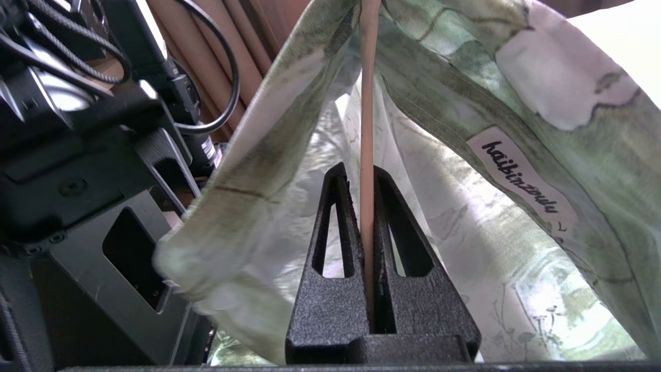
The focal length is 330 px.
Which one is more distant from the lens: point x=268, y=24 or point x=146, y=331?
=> point x=268, y=24
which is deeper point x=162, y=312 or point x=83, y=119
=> point x=162, y=312
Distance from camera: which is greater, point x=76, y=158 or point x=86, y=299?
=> point x=86, y=299
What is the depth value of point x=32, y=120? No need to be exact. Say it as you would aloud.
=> fourteen centimetres
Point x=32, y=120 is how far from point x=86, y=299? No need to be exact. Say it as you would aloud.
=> twenty-four centimetres
